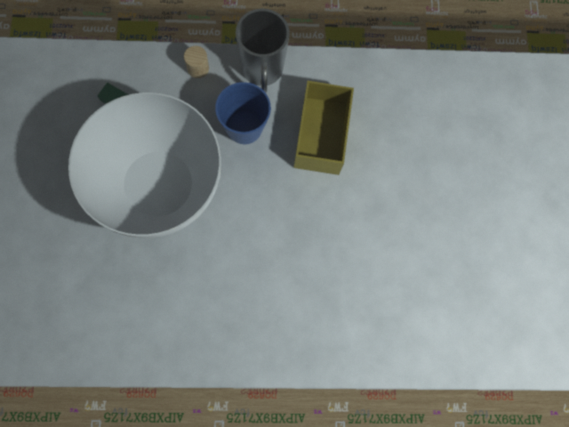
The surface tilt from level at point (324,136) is 0°.
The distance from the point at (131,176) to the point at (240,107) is 22 centimeters.
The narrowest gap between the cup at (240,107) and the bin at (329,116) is 5 centimeters.
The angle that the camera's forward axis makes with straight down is 14°.
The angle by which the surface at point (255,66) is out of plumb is 3°.
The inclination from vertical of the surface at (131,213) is 43°.
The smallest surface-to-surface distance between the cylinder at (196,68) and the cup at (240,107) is 8 centimeters.
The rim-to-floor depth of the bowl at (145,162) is 11 centimeters.
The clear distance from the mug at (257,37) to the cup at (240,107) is 1 centimeter.
